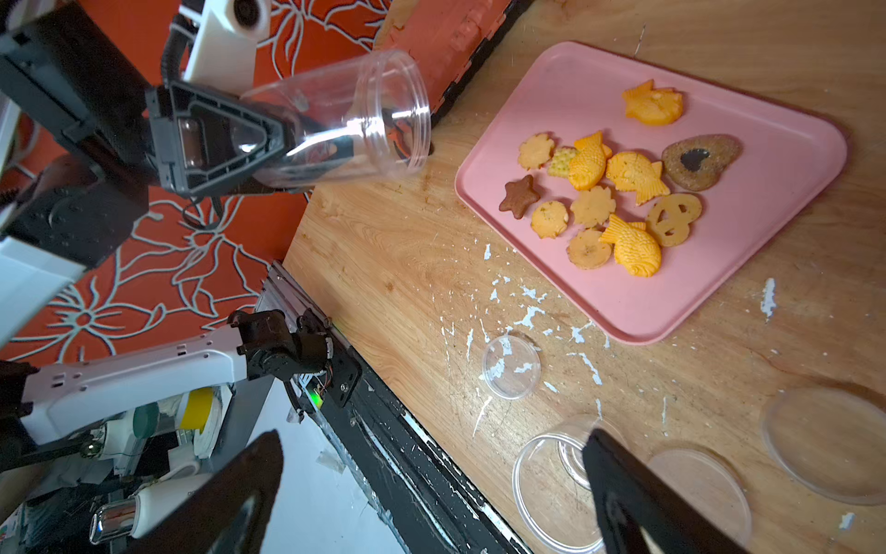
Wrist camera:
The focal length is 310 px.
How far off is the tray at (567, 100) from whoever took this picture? I'd estimate 37.9 centimeters.
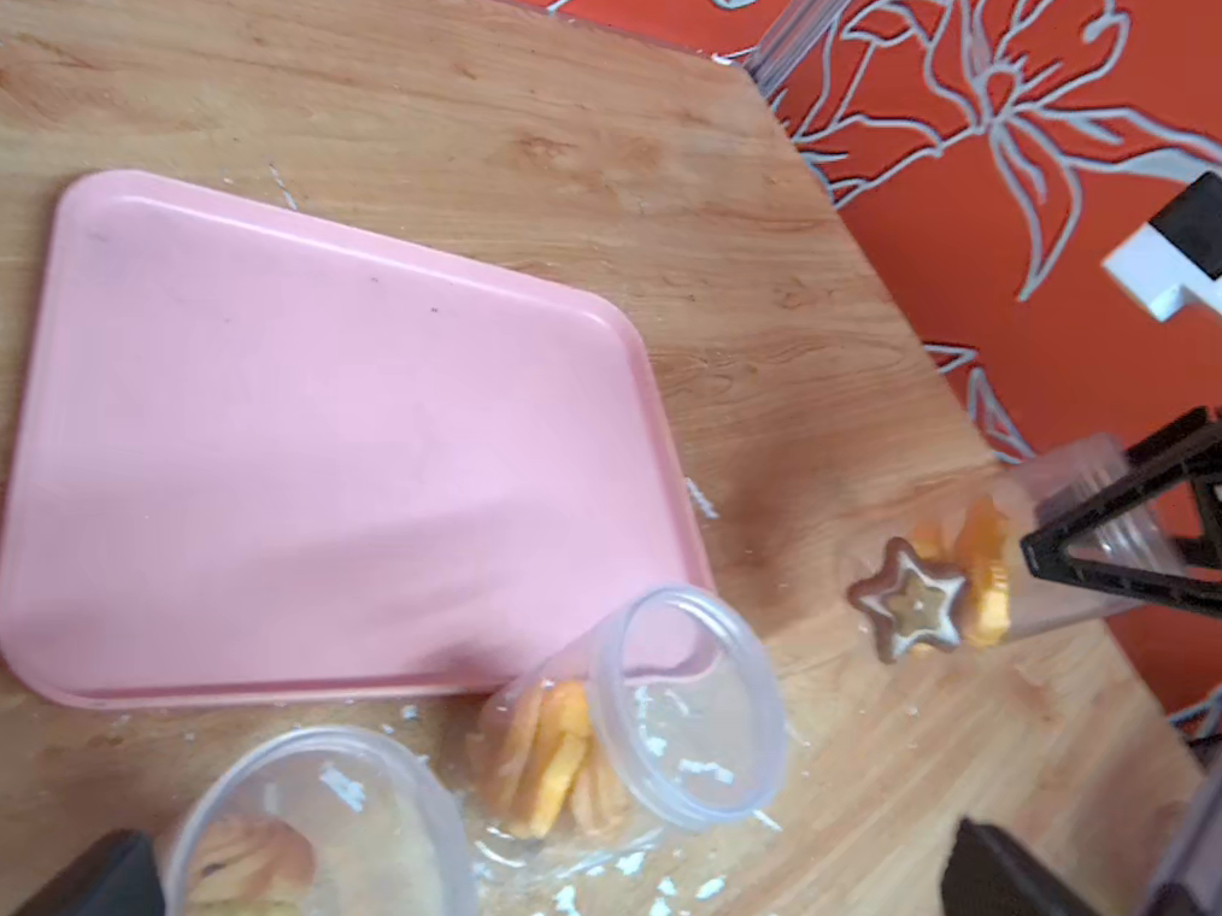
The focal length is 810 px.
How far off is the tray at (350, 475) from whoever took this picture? I'd estimate 35.1 centimeters.
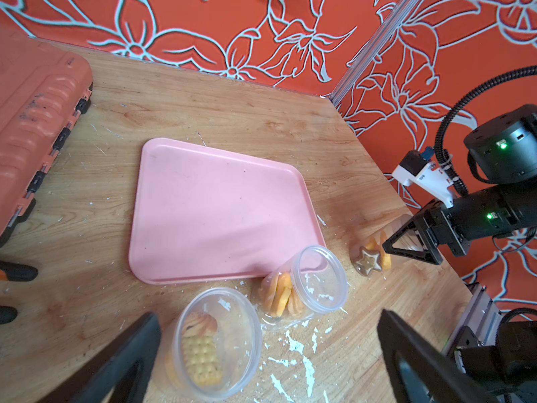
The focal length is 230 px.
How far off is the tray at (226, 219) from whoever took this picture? I'd estimate 35.6 centimeters.
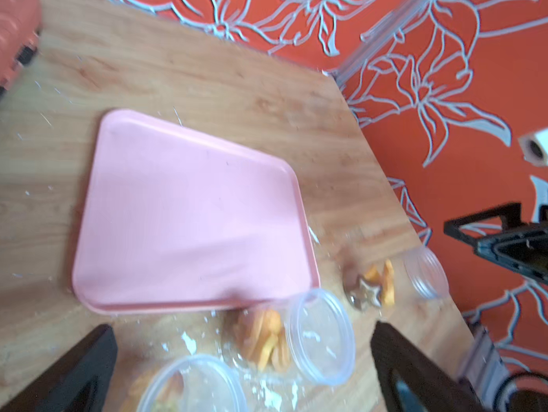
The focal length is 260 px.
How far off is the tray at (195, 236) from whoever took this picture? I'd estimate 31.9 centimeters.
